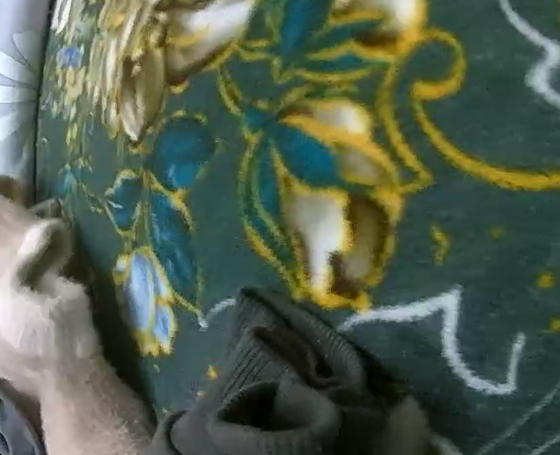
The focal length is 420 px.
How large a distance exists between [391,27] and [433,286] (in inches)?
2.75

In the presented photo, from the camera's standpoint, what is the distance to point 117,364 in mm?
270

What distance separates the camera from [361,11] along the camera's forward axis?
0.109 meters

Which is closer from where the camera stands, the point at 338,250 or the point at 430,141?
the point at 430,141

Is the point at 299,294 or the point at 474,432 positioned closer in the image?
the point at 474,432

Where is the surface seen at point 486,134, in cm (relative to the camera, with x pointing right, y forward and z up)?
(4.5, 8.5, 2.3)

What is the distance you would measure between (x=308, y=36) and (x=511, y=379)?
0.114m

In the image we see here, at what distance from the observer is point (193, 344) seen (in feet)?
0.614

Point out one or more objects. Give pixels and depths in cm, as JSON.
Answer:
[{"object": "cuffs", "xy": [283, 396], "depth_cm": 10.4}]

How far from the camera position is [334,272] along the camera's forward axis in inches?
4.81

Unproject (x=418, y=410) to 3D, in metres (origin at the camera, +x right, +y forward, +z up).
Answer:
(0.039, 0.102, -0.049)

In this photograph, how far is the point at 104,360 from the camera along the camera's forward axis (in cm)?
22.6

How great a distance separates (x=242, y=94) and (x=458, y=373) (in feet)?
0.386

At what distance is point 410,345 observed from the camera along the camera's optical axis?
0.104 metres

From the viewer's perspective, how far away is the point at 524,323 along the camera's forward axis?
8.0 centimetres

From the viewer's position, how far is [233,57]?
0.503ft

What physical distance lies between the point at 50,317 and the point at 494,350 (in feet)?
0.711

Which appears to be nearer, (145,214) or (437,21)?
(437,21)
